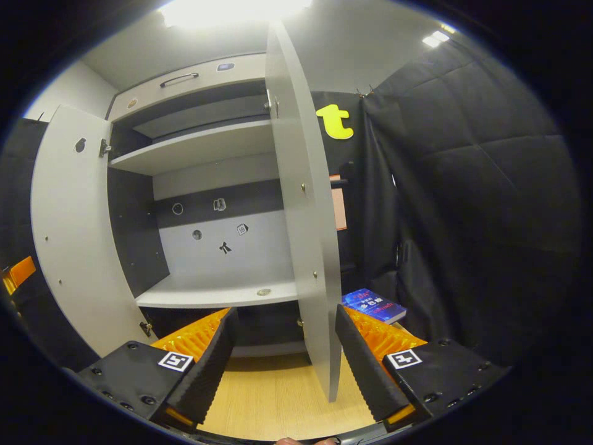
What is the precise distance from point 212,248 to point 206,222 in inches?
4.25

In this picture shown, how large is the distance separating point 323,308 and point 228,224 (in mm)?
550

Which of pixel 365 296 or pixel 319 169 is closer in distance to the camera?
pixel 319 169

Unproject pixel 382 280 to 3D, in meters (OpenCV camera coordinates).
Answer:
(0.504, 0.375, 1.029)

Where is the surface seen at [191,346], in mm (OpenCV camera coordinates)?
(-58, 79, 78)

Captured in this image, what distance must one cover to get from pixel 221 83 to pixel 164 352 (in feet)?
1.85

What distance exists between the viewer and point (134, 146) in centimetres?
44.1

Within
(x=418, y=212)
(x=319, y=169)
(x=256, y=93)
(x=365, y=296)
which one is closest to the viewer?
(x=319, y=169)

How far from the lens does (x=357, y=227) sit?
1052 mm

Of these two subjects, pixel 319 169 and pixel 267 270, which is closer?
pixel 319 169

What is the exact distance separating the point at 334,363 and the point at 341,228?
34.85 inches

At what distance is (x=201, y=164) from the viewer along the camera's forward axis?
62.3 centimetres

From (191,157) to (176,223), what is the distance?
28.1cm

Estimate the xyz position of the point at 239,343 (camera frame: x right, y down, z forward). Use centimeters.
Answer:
(-19.3, 47.7, 54.9)

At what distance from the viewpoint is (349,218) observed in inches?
40.87

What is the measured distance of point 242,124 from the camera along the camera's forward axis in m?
0.39

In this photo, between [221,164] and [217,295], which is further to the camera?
[221,164]

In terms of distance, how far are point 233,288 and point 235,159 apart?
48.2 cm

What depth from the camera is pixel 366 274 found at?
1.06 metres

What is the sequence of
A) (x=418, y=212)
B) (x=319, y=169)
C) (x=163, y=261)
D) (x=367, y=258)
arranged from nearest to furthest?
(x=319, y=169) < (x=163, y=261) < (x=418, y=212) < (x=367, y=258)

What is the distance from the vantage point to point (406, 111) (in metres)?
0.71

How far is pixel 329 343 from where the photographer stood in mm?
171

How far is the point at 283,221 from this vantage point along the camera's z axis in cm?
68.2
